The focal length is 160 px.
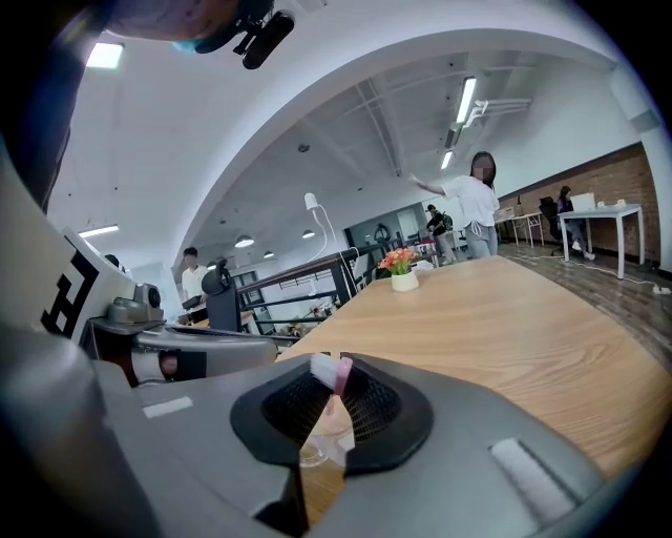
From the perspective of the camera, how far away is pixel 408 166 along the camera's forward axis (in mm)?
4307

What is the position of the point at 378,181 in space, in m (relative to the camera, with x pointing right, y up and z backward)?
(1.377, 3.006, -4.798)

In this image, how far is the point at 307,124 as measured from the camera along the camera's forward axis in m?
2.11

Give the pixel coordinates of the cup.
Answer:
(317,445)

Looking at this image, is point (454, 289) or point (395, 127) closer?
point (454, 289)

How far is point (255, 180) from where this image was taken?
9.923 feet

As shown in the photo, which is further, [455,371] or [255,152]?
[255,152]

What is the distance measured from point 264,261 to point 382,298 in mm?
5169

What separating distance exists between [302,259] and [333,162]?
295.4 centimetres

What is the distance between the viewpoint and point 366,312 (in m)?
0.57

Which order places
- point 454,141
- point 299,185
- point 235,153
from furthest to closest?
point 299,185 > point 454,141 > point 235,153

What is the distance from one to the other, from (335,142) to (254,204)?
262.7cm

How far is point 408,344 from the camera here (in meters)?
0.31

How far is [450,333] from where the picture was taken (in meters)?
0.28

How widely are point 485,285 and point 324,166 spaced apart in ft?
13.48

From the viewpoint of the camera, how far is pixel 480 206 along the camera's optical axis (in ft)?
3.24

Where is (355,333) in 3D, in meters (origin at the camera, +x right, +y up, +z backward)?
(0.053, -0.180, -0.440)

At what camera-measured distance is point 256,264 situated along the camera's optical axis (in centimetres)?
507.7
